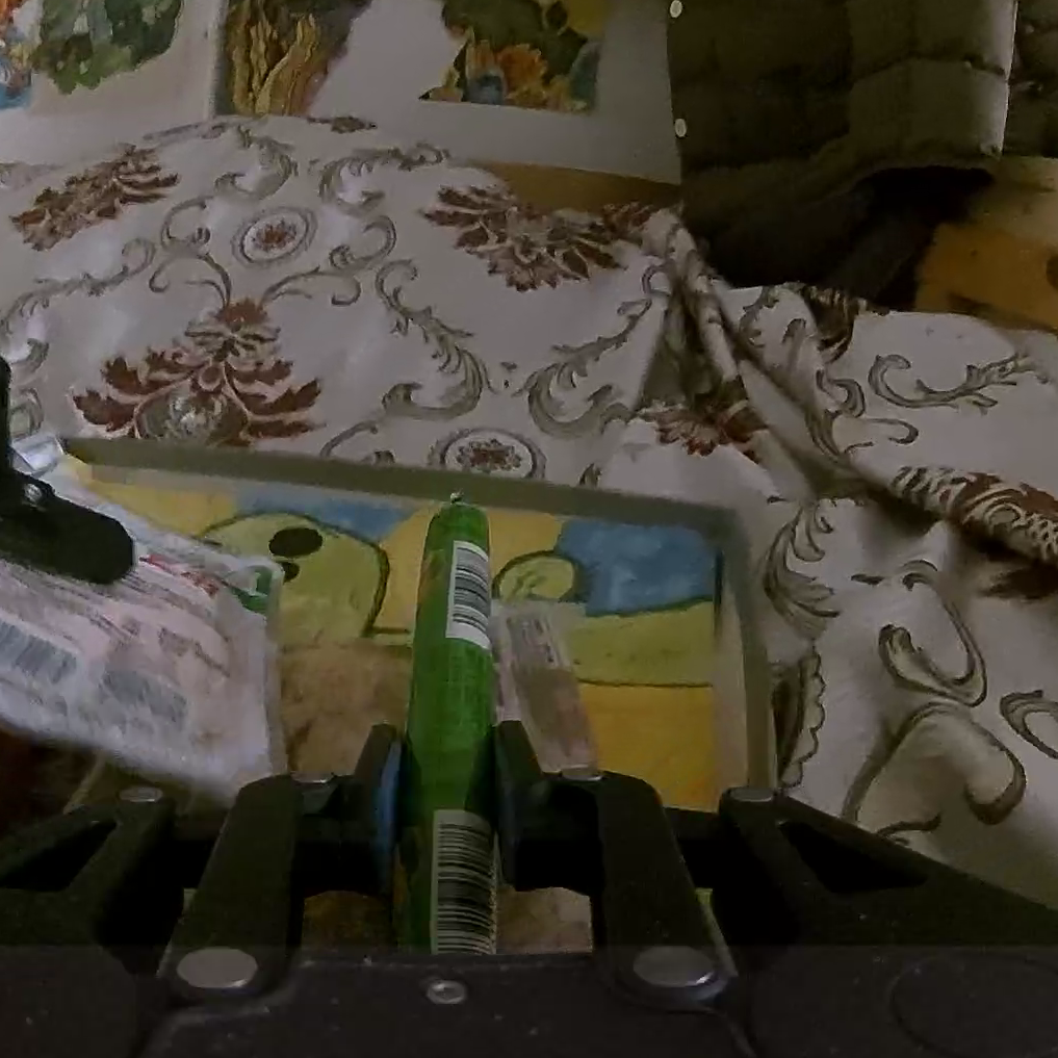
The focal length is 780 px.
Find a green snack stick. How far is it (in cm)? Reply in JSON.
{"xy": [446, 841], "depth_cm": 11.2}
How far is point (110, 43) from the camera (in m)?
0.879
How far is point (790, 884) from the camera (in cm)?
6.5
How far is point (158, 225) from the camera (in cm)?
56.7
